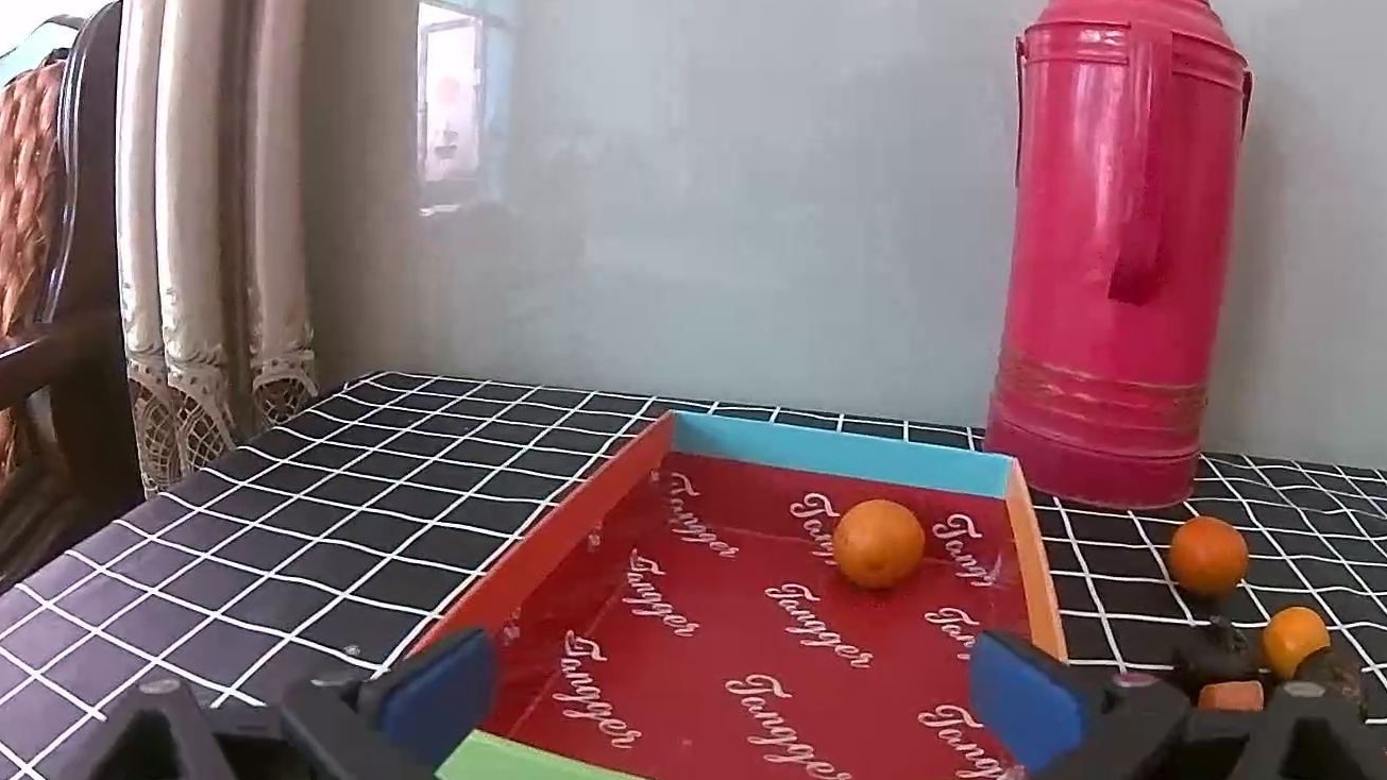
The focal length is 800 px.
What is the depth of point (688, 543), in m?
0.375
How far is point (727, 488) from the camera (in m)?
0.384
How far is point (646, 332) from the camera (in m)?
0.620
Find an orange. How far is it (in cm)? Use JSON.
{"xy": [876, 541], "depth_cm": 33.6}
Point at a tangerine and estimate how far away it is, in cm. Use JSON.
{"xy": [1296, 631], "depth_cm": 26.2}
